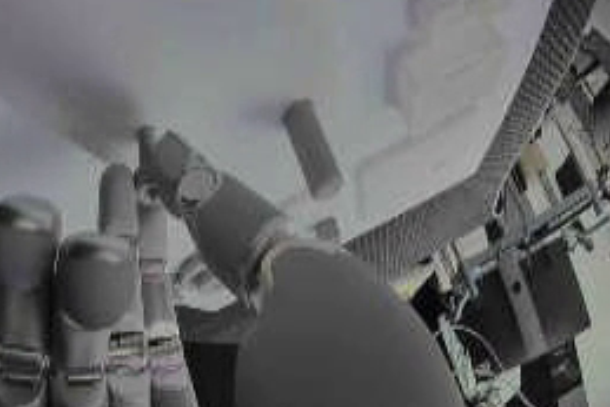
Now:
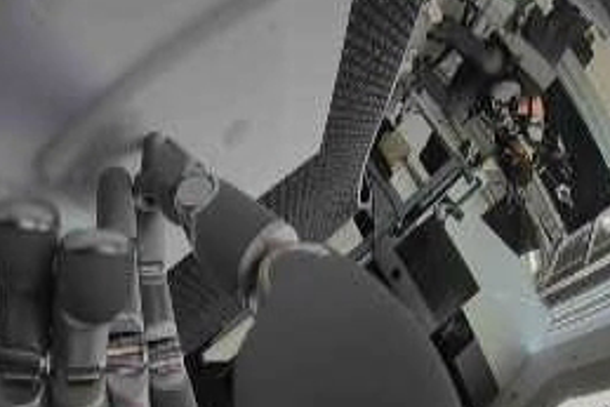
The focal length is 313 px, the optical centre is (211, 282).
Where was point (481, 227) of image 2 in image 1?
[609, 265]
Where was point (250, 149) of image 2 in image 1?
[439, 171]
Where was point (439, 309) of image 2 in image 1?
[552, 335]
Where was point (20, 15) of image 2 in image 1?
[388, 113]
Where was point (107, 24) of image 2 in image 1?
[411, 119]
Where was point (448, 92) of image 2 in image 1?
[592, 110]
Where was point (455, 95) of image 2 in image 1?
[599, 114]
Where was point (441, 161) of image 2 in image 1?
[575, 184]
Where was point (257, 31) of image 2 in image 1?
[463, 122]
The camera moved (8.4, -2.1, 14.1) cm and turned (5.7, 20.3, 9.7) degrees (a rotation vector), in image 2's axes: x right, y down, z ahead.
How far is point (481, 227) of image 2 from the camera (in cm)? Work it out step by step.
Match in image 1: (609, 265)
Lens distortion: too large to triangulate
Depth by eye ≈ 263.0 cm
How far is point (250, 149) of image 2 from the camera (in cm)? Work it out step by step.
Match in image 1: (439, 171)
Lens distortion: too large to triangulate
Depth by eye ≈ 19.1 cm
